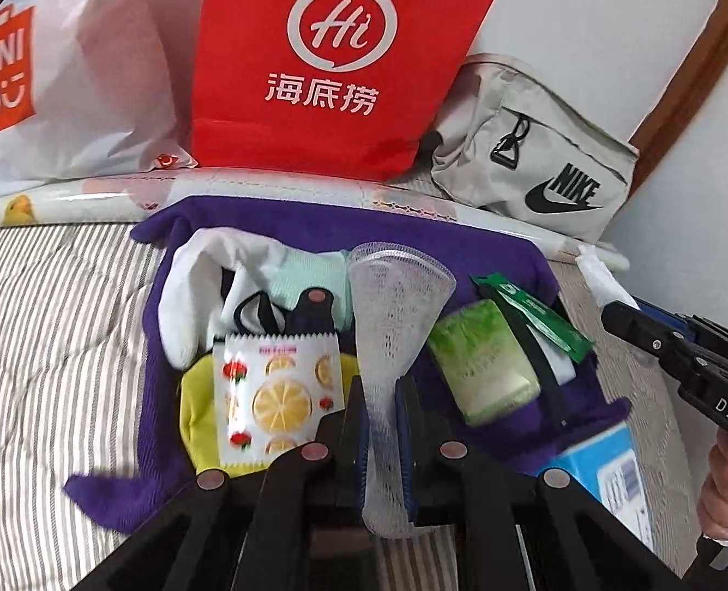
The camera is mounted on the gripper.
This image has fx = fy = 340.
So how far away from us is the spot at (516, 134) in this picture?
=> 30.3cm
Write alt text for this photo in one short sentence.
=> Black gripper jaws hold a white mesh item above a purple cloth with gloves and small packets on it, with bags behind.
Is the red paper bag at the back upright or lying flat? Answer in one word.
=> Upright
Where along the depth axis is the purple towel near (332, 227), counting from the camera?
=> 25.1cm
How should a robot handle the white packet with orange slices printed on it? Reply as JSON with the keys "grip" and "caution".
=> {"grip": "pinch it gently by one of its crimped edges", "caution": "avoid squeezing hard, as the packet could burst or tear"}
